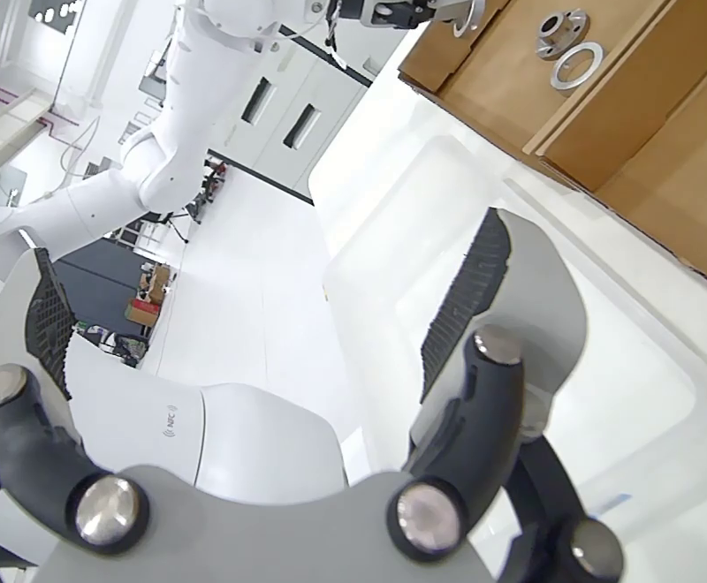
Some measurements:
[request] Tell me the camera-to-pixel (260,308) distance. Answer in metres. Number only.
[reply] 3.0
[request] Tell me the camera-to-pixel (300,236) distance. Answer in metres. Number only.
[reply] 2.8
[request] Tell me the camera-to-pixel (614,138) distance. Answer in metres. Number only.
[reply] 0.3
